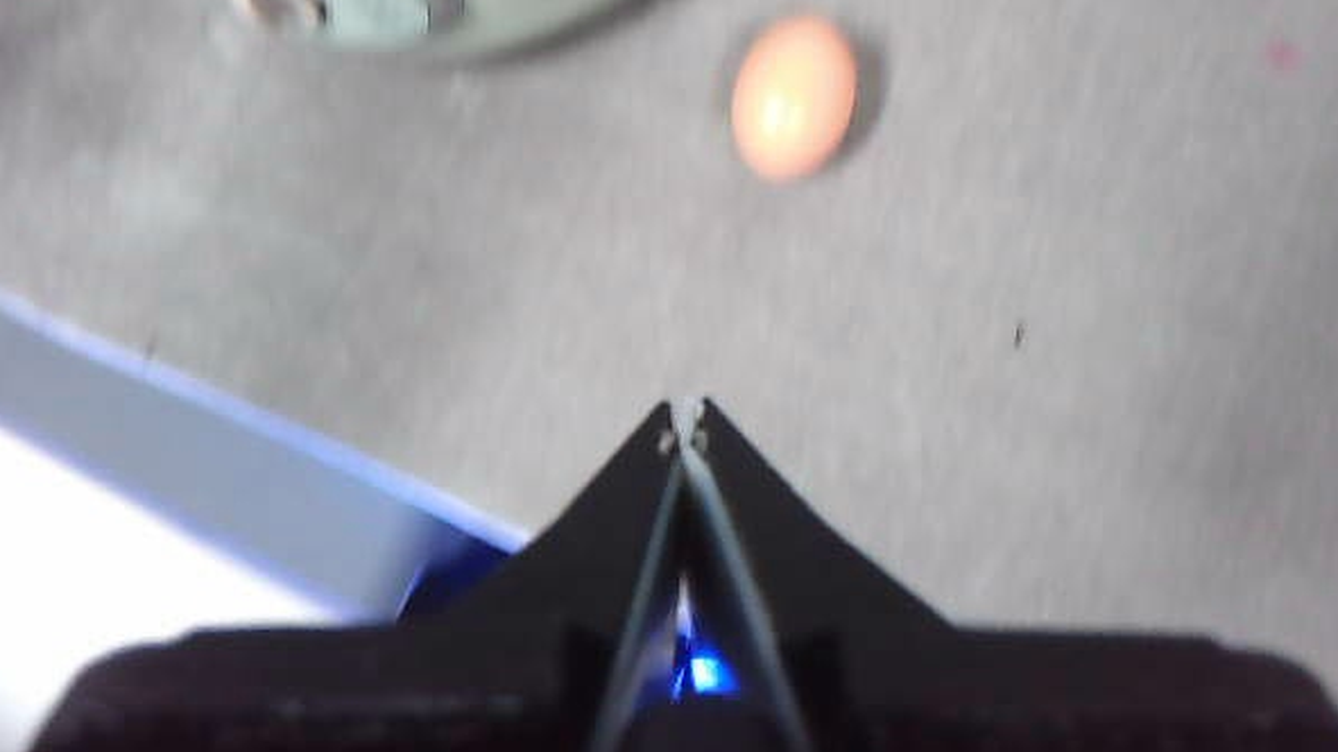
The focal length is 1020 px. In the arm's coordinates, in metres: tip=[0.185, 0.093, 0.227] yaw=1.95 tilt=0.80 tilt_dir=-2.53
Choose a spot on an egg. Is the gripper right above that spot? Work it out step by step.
Egg: at (793, 98)
Where the gripper would land: (834, 569)
Gap right in the image ≈ -0.003 m
Gap up in the image ≈ 0.150 m
Image right, in the arm's axes = (cos(yaw), sin(yaw)) = (cos(1.95), sin(1.95)) = (-0.370, 0.929)
Image up, in the arm's axes = (-sin(yaw), cos(yaw)) = (-0.929, -0.370)
Move = gap right × image right + gap up × image up = -0.003 × (-0.370, 0.929) + 0.150 × (-0.929, -0.370) = (-0.138, -0.058) m
Goal = tip + move = (0.185, 0.093) + (-0.138, -0.058) = (0.047, 0.035) m
Distance to move = √((-0.138)² + (-0.058)²) = 0.150 m
Lined up (within 0.02 m)? 0.150 ≥ 0.02, so no
